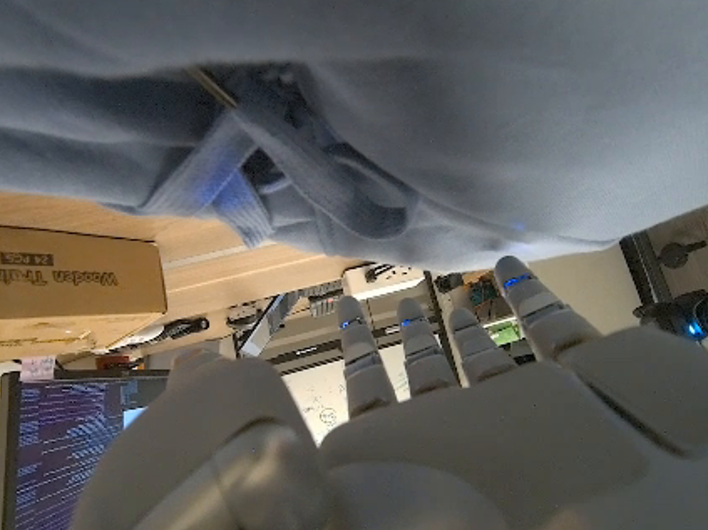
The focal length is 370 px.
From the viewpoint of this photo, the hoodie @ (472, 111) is 94 millimetres away.
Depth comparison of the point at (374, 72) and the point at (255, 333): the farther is the point at (255, 333).
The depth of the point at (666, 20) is 71 millimetres.
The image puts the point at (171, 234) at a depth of 352 millimetres.
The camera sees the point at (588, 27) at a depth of 70 millimetres.
